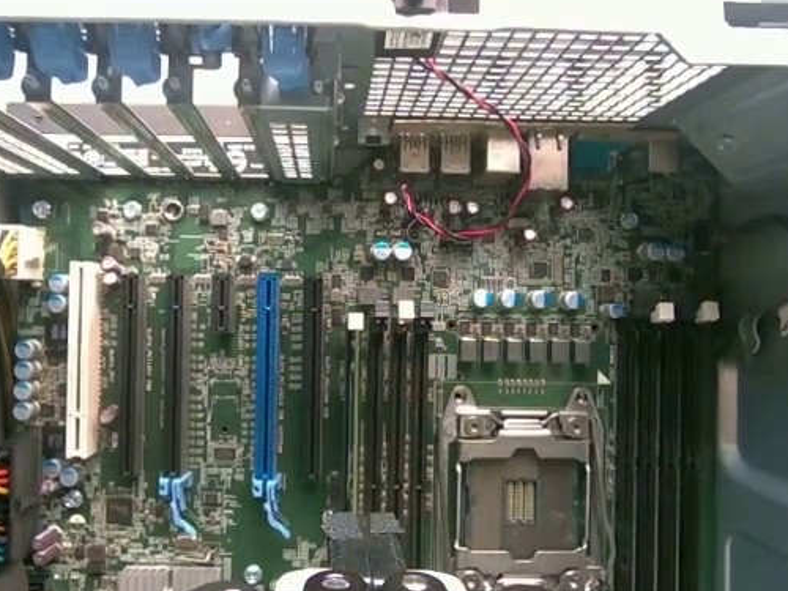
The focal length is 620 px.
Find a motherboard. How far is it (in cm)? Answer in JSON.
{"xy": [260, 360], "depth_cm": 27.8}
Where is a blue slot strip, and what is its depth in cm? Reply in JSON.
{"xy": [267, 481], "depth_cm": 27.6}
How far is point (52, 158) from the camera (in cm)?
24.8
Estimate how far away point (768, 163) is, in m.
0.216
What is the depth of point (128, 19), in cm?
13.8
